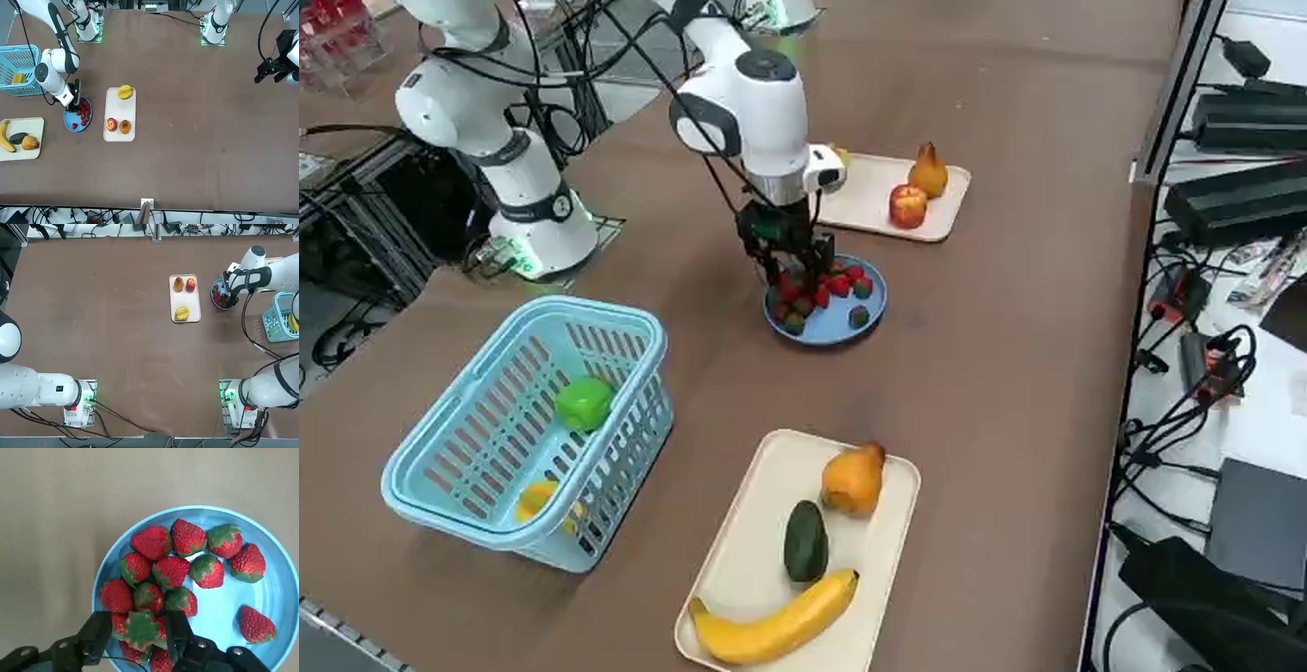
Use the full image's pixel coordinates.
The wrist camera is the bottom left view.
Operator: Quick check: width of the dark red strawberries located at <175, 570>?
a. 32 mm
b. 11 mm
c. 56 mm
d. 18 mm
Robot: a
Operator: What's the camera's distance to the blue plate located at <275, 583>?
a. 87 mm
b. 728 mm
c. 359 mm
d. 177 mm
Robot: d
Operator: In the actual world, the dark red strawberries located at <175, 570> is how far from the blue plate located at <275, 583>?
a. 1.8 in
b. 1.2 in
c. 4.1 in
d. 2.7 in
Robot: c
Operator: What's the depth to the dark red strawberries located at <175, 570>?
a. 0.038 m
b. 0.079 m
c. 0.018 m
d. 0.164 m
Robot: d
